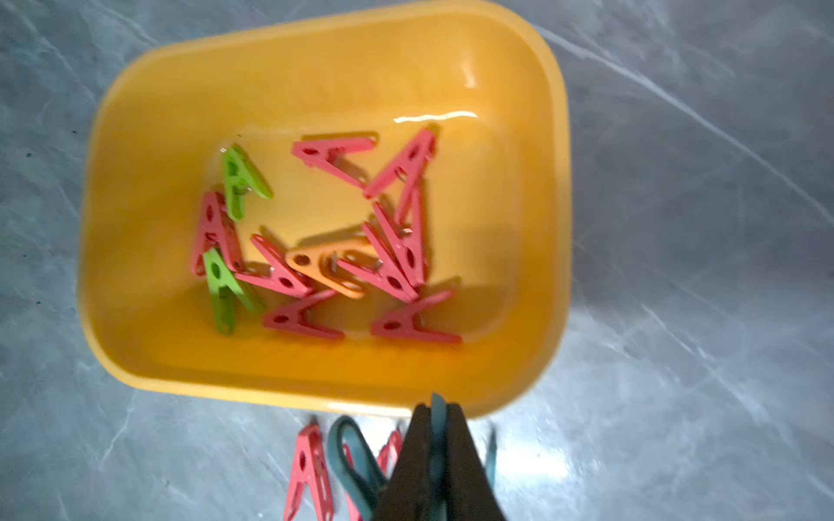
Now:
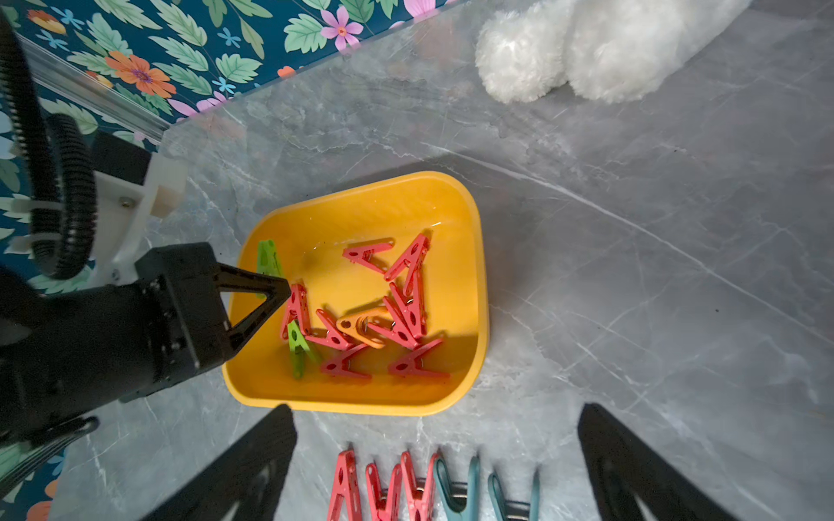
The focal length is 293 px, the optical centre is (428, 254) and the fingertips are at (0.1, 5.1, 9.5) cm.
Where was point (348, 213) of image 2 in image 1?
[301, 76]
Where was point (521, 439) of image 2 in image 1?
[552, 418]
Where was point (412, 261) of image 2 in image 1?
[409, 171]
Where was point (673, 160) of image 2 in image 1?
[816, 55]
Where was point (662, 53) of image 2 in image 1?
out of view
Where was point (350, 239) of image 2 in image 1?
[303, 128]
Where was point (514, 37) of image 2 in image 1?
out of view
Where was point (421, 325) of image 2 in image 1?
[423, 269]
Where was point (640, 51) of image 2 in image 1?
out of view
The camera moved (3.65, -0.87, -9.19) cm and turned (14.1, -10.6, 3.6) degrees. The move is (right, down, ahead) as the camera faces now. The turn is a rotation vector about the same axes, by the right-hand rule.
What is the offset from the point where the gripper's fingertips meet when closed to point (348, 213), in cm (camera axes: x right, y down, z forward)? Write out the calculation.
In image 1: (301, 76)
Lens distortion: small, but non-square pixels can throw off triangulation
Depth ≈ 28.4 cm
Right of the camera ≈ -7.8 cm
Down from the camera ≈ -3.7 cm
From the fingertips = (right, down, depth) - fingertips = (-7.8, -3.7, 28.4) - (0.1, 5.1, 9.5) = (-7.9, -8.8, 18.9) cm
Between the fingers? no
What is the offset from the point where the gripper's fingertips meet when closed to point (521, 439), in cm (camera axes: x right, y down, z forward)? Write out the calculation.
In image 1: (552, 418)
Lens distortion: small
With the camera's turn undone = (552, 418) rotated by (-14.1, 10.6, -3.6) degrees = (676, 548)
Disparity in x = 676 - 521 = 155 px
Pixels from centre = 676 - 428 = 248 px
Depth = (focal length * move right - pixels from centre * move ahead) / disparity = (293 * 3.65 - 248 * (-9.19)) / 155 = (1069.45 - (-2279.12)) / 155 = 3348.57 / 155 = 21.6 cm
Right of the camera ≈ 6.8 cm
Down from the camera ≈ 12.8 cm
From the fingertips = (right, down, depth) - fingertips = (6.8, 12.8, 21.6) - (0.1, 5.1, 9.5) = (6.7, 7.7, 12.1) cm
Between the fingers? no
